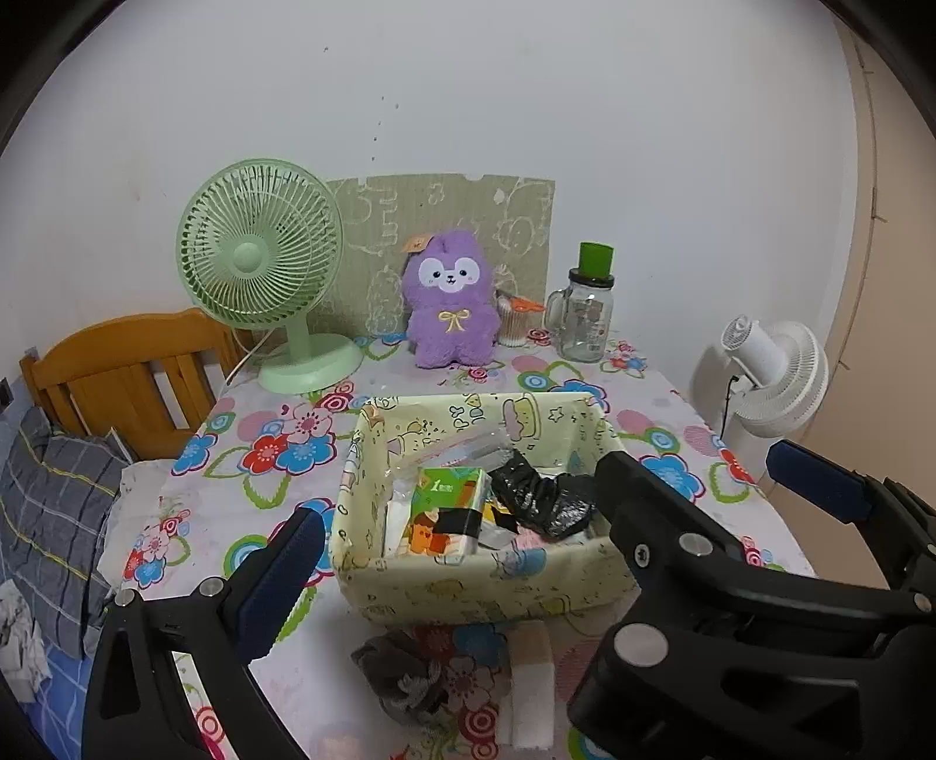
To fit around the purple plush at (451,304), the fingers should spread 132 mm.
